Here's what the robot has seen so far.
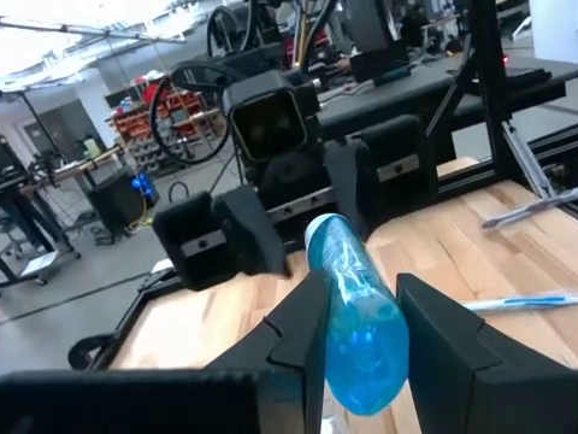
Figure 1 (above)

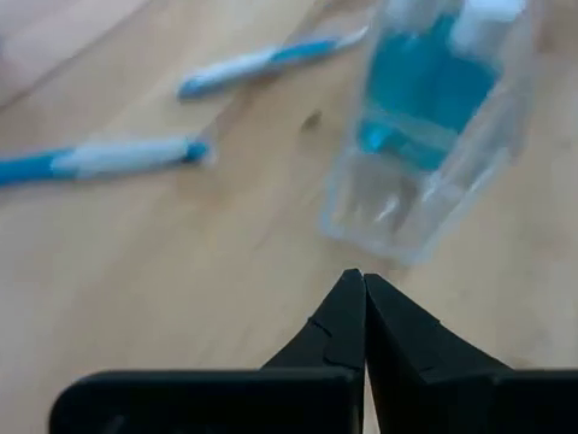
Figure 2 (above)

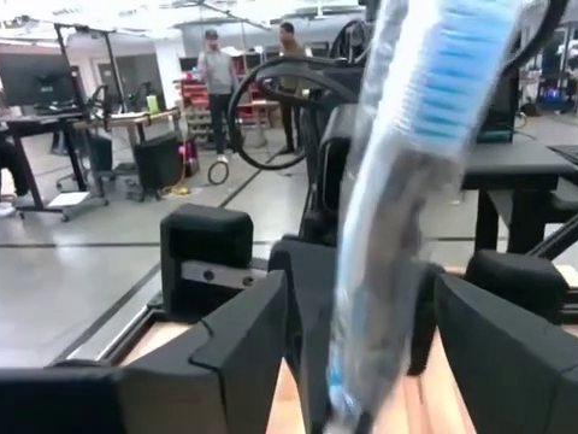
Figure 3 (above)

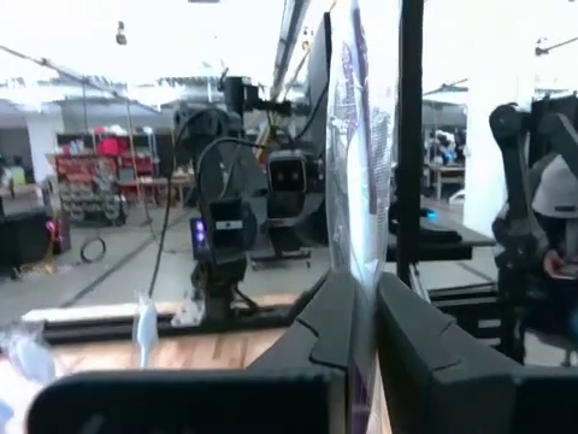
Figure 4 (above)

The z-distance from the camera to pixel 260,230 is 42.7 cm.
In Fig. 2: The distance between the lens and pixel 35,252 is 17.2 cm.
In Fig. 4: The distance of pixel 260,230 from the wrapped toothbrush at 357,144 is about 33.0 cm.
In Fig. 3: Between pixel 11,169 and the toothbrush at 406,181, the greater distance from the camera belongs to pixel 11,169.
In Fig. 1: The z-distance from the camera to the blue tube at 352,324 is 8.7 cm.
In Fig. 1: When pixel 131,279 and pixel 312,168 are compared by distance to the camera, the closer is pixel 312,168.
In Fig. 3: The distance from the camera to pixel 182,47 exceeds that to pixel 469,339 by 495.3 cm.
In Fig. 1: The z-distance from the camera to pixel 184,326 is 64.8 cm.
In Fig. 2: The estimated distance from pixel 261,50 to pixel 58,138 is 13.6 cm.
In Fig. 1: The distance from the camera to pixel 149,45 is 505.5 cm.
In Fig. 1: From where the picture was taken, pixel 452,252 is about 54.7 cm away.
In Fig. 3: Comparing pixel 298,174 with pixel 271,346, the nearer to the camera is pixel 271,346.
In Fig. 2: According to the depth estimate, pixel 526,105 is 27.1 cm from the camera.
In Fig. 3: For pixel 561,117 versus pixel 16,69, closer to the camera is pixel 16,69.
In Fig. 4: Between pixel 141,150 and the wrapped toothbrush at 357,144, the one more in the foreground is the wrapped toothbrush at 357,144.
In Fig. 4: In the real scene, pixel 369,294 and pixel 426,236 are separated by 105.3 cm, point to point.
